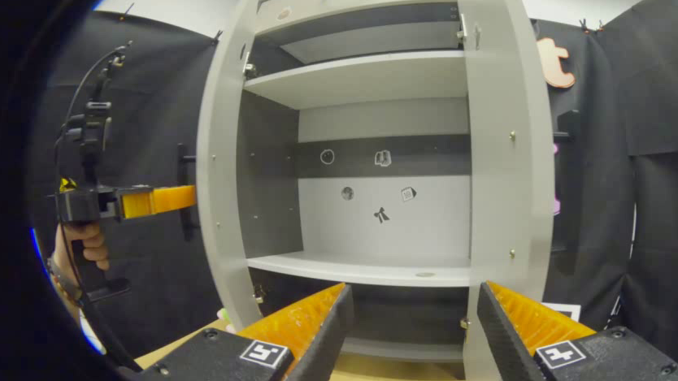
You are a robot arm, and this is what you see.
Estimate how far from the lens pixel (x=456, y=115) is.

It's 62.0 cm away.

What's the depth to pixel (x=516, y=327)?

Roughly 8.1 cm.

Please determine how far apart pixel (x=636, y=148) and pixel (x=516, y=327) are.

I'd say 109.6 cm.

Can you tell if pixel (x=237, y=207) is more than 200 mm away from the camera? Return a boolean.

True

